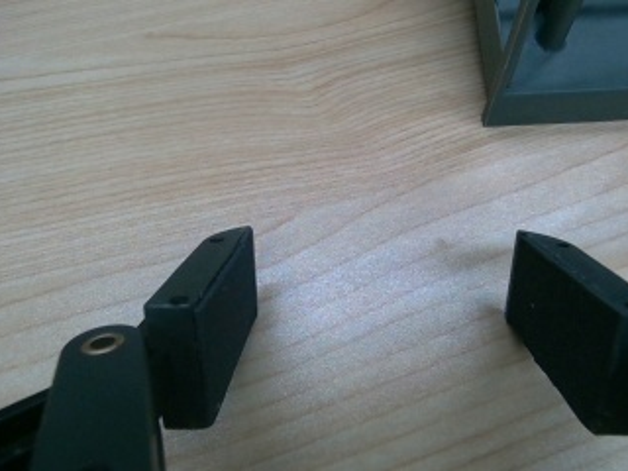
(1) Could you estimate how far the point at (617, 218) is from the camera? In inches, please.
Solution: 4.6 in
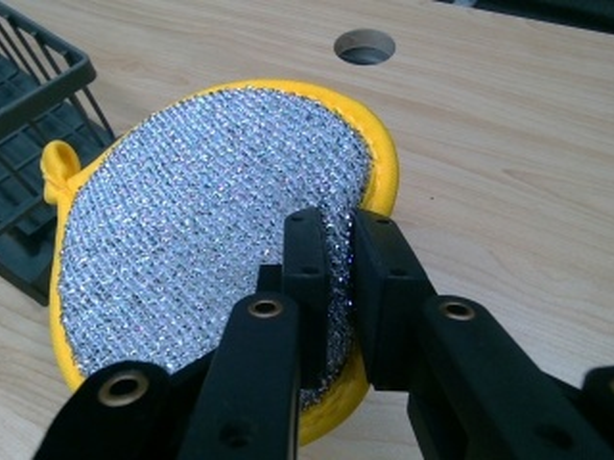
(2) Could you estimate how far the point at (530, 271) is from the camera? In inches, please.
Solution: 8.9 in
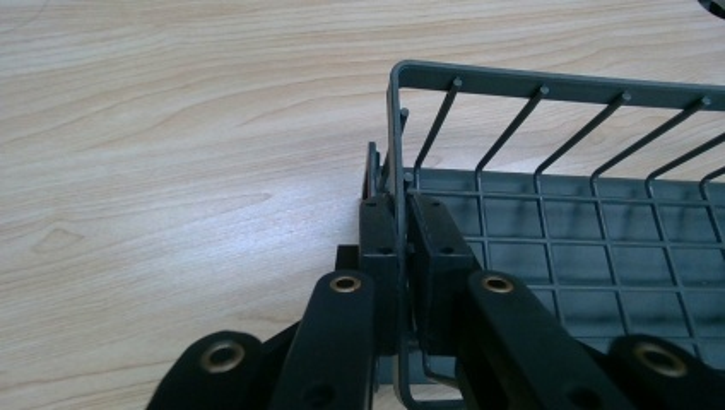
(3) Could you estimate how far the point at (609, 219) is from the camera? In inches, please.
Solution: 8.1 in
